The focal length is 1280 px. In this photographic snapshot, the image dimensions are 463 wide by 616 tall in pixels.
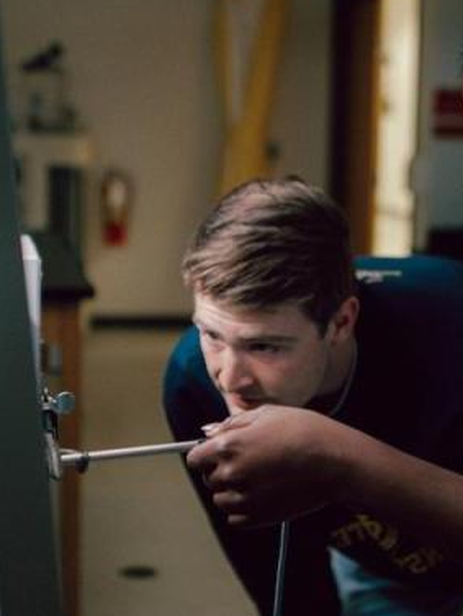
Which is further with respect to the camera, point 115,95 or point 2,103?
point 115,95

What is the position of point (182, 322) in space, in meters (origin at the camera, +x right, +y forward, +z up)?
(-0.28, 7.16, -0.08)

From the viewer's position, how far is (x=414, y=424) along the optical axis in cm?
155

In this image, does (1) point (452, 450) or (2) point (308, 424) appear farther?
(1) point (452, 450)

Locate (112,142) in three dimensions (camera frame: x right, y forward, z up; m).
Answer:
(-0.65, 6.92, 0.90)

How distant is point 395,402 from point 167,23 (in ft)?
18.4

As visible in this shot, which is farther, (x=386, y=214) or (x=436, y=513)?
(x=386, y=214)

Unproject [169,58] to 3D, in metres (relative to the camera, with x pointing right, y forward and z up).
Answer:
(-0.34, 6.90, 1.36)

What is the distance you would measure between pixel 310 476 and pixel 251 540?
2.56 feet

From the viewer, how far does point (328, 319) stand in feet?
4.78

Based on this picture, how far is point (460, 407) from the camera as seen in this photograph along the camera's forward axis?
151 cm

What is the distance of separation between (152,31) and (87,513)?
11.7 ft

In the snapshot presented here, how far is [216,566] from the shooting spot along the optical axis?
3625 millimetres

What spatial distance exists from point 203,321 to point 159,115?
564 cm

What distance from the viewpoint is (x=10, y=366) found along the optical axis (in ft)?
2.56

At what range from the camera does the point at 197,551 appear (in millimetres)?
3733

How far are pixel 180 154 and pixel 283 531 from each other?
5.65 metres

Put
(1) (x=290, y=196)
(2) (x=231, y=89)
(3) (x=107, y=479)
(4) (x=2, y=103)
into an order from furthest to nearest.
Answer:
(2) (x=231, y=89), (3) (x=107, y=479), (1) (x=290, y=196), (4) (x=2, y=103)

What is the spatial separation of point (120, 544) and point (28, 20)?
374 cm

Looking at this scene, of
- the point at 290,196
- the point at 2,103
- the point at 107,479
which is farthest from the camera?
the point at 107,479

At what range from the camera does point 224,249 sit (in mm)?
1406

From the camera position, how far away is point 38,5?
6.68 m

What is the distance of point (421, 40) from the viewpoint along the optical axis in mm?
5537
